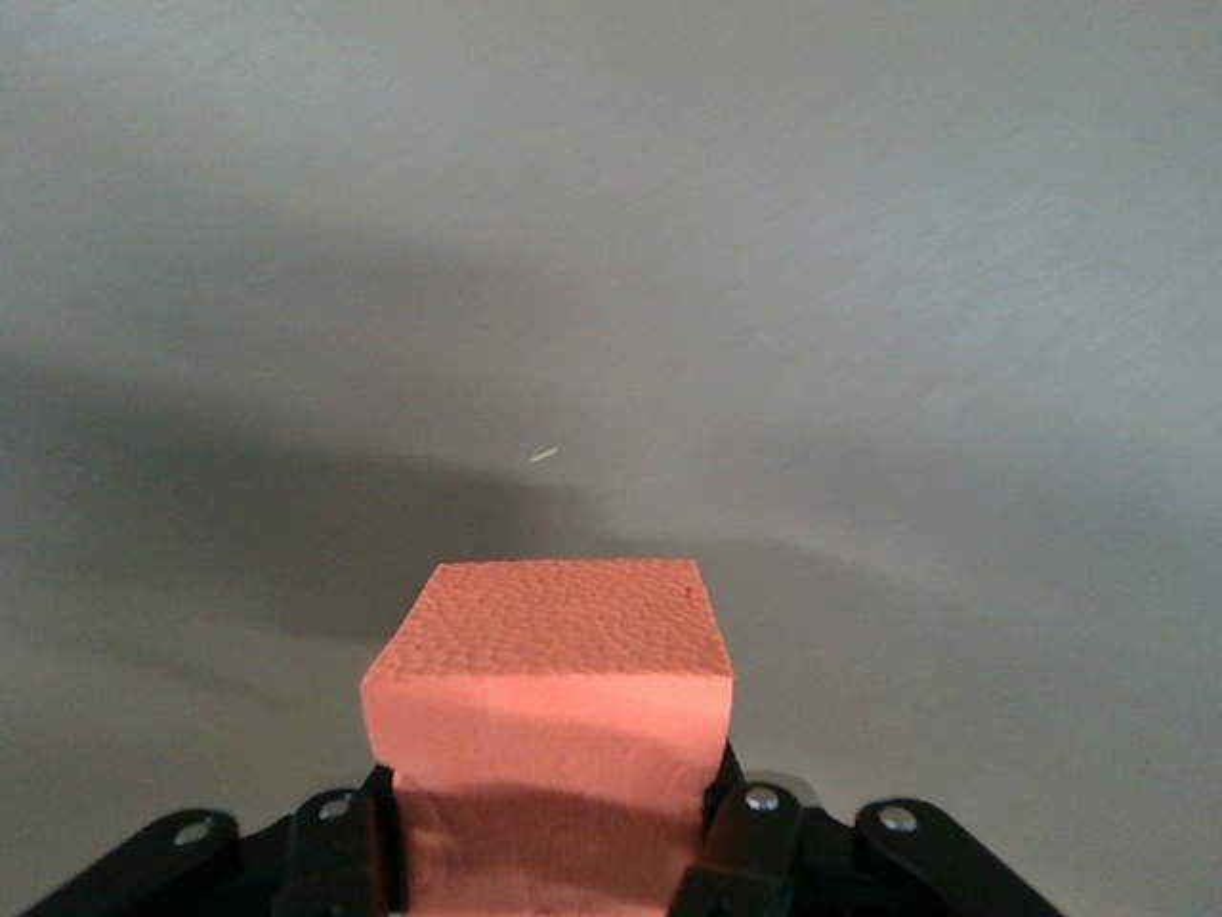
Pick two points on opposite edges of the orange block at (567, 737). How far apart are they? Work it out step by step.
Real size ≈ 5.6 cm
Endpoints: (372, 741), (727, 735)
Size in pixels = √((727 − 372)² + (741 − 735)²) = 355 px
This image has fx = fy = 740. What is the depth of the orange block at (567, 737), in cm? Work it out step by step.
Distance = focal length × real size ÷ size in pixels = 740 × 5.6 ÷ 355 = 11.7 cm
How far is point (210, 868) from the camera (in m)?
0.101
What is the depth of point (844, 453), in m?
0.236
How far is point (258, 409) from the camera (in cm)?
23.8
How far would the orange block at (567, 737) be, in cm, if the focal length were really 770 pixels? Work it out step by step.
Distance = focal length × real size ÷ size in pixels = 770 × 5.6 ÷ 355 = 12.1 cm
